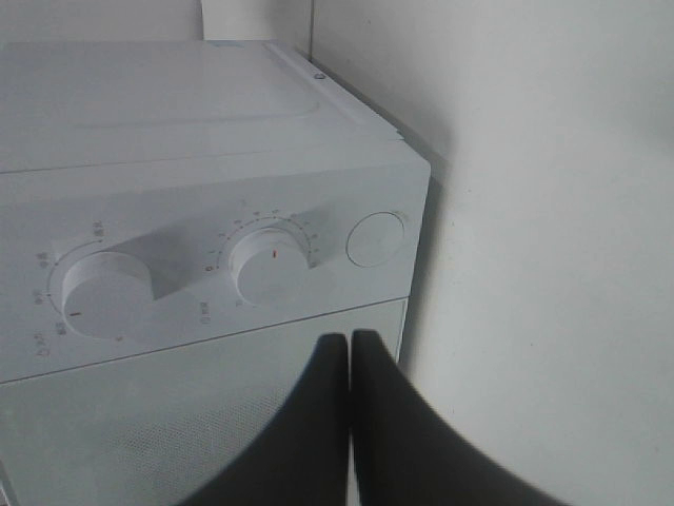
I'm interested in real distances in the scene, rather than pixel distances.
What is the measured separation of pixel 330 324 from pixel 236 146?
4.48 inches

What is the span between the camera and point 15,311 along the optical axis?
0.235 meters

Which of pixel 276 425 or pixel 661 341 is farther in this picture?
pixel 661 341

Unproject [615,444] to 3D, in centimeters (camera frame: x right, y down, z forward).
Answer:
(10.3, 7.8, 19.8)

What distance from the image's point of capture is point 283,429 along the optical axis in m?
0.076

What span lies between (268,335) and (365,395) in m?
0.212

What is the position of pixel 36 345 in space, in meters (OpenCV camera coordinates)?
(-0.140, 0.052, 0.247)

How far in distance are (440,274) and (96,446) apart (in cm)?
21.2

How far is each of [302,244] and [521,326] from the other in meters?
0.112

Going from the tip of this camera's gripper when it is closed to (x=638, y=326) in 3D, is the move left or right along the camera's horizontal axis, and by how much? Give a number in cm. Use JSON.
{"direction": "right", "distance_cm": 10.6}

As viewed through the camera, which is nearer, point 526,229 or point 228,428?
point 526,229

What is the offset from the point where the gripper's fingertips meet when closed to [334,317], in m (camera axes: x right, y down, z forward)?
(-0.002, 0.017, 0.184)

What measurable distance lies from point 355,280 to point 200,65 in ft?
0.710

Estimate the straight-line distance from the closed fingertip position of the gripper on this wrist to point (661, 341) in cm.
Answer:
12.4

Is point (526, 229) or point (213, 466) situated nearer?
point (526, 229)

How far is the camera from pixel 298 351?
30.8 cm

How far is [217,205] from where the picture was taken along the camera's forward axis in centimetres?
24.4

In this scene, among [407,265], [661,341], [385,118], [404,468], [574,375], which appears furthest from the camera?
[385,118]

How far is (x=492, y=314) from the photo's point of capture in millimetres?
263

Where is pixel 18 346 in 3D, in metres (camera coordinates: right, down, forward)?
(-0.146, 0.051, 0.244)

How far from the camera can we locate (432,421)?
0.082m

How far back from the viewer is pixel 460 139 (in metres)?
0.280

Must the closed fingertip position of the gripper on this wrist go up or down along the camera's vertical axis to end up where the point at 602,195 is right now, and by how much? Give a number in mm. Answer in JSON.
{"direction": "up", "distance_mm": 46}

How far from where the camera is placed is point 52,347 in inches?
9.86

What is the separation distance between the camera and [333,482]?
0.218 feet

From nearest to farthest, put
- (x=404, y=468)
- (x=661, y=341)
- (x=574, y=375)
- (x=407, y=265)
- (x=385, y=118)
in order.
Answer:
(x=404, y=468)
(x=661, y=341)
(x=574, y=375)
(x=407, y=265)
(x=385, y=118)
